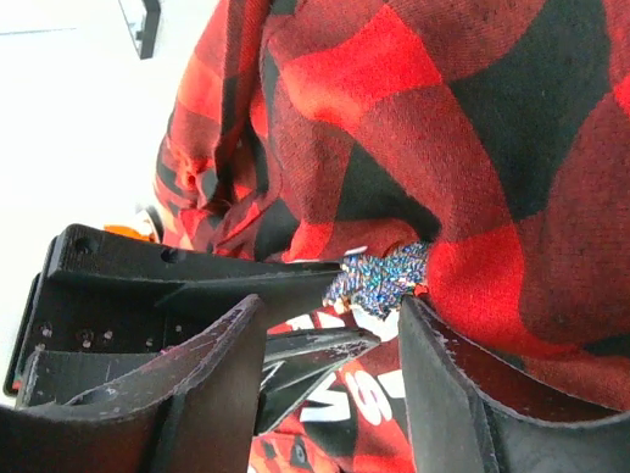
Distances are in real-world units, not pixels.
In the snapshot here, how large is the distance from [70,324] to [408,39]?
6.21 inches

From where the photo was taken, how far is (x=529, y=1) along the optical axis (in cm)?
10.2

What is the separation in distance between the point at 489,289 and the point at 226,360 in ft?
0.194

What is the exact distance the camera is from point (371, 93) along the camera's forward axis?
0.119 m

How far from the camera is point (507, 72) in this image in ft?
0.355

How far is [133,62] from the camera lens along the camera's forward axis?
465 mm

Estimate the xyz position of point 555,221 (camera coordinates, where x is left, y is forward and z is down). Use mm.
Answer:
(-47, 91, -3)

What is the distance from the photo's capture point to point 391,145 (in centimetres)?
11.5

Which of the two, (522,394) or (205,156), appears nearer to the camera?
(522,394)

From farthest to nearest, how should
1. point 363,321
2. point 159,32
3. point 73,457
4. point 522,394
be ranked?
point 159,32 > point 363,321 > point 522,394 > point 73,457

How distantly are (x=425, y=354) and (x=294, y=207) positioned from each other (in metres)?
0.074

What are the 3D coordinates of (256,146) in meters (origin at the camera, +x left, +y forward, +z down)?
(0.029, 0.242, -0.045)

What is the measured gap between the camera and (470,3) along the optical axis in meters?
0.115

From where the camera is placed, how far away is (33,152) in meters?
0.784

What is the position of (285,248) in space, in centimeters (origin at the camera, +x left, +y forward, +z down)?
(1.3, 21.1, 0.5)

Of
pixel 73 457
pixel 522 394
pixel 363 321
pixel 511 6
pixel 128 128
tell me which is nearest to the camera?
pixel 73 457

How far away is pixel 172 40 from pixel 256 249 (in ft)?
0.616

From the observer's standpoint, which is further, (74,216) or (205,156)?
(74,216)

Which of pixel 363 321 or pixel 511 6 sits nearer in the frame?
pixel 511 6

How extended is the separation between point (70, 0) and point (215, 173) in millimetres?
534

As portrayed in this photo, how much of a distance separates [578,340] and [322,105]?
83 mm

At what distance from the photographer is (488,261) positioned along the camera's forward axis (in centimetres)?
10.5

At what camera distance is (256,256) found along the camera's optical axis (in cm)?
23.7
